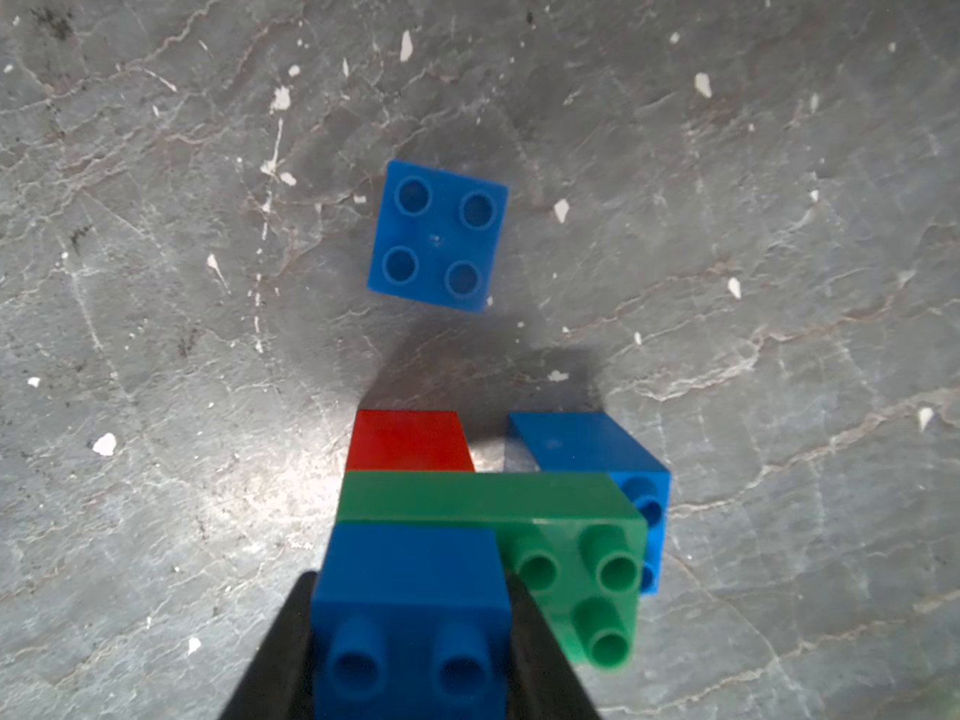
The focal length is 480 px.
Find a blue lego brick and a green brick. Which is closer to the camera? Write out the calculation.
Blue lego brick: at (441, 216), depth ≈ 11.6 cm
Green brick: at (570, 528), depth ≈ 9.1 cm
Comparison: 9.1 < 11.6
Closer to the camera: green brick
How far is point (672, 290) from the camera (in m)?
0.143
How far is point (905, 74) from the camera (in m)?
0.135
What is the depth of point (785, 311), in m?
0.146
